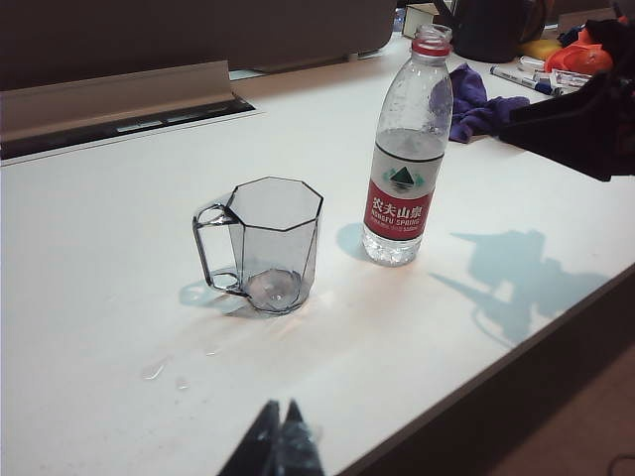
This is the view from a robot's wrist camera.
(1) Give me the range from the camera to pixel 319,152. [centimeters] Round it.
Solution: The depth is 66cm.
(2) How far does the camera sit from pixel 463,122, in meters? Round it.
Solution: Roughly 0.71m.
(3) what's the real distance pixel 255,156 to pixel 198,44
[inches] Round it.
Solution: Best guess: 11in.
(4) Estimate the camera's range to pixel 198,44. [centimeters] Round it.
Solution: Estimated at 77cm.
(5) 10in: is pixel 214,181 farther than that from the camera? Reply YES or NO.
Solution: YES
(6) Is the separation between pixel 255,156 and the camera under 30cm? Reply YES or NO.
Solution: NO
